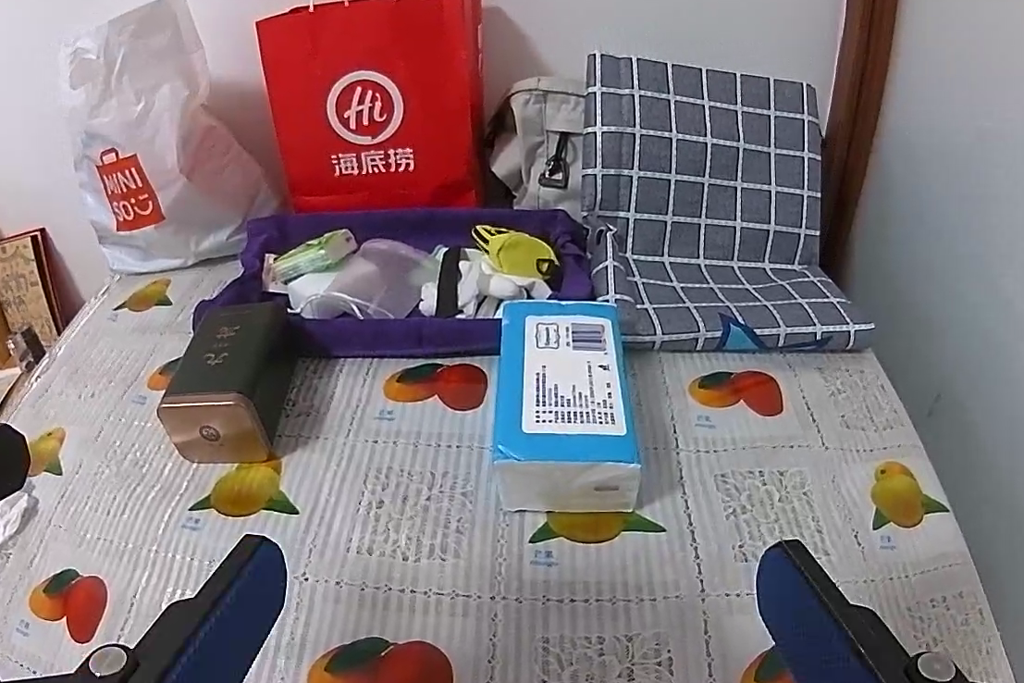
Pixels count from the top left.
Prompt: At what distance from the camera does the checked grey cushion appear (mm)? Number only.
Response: 560

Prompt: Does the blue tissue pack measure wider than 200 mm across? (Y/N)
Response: N

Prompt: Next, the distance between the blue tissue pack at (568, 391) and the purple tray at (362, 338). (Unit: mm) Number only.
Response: 197

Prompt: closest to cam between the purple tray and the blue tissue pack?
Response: blue tissue pack

